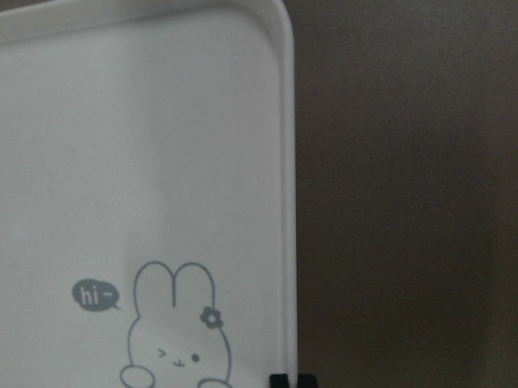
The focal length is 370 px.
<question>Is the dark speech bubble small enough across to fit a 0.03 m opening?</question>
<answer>Yep.</answer>
